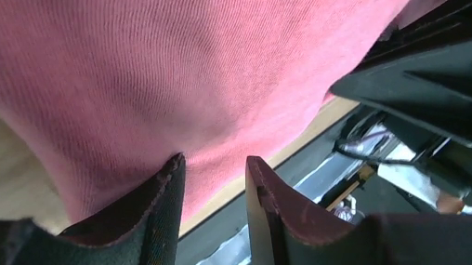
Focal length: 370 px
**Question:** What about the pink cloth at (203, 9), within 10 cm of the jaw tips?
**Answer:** yes

